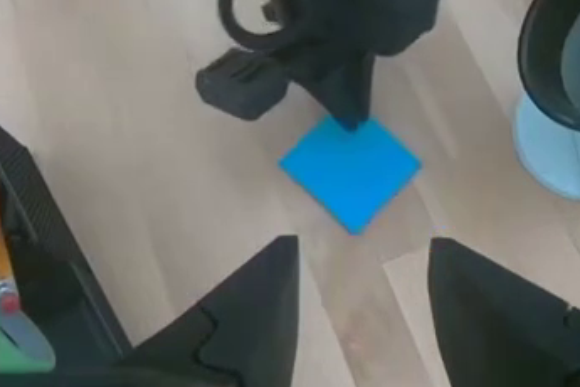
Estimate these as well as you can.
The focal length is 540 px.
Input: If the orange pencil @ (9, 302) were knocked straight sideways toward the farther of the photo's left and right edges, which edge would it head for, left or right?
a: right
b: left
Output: a: right
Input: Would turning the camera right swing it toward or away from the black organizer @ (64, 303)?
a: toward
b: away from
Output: b: away from
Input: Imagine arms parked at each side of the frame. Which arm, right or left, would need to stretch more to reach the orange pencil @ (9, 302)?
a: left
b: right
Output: b: right
